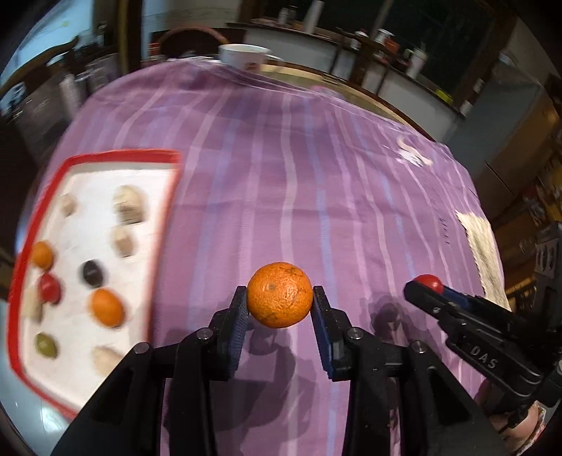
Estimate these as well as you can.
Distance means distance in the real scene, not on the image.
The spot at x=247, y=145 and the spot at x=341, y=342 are 28.3 centimetres apart.
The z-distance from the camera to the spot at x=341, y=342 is 7.4 centimetres.
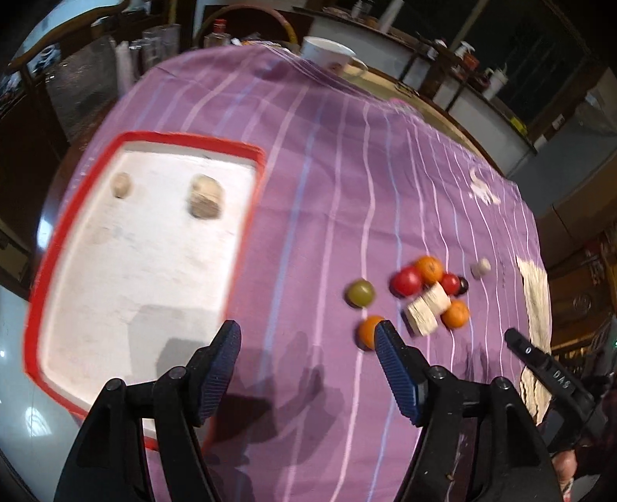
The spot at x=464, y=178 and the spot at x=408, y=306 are 36.9 centimetres apart.
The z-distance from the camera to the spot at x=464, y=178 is 42.7 centimetres.
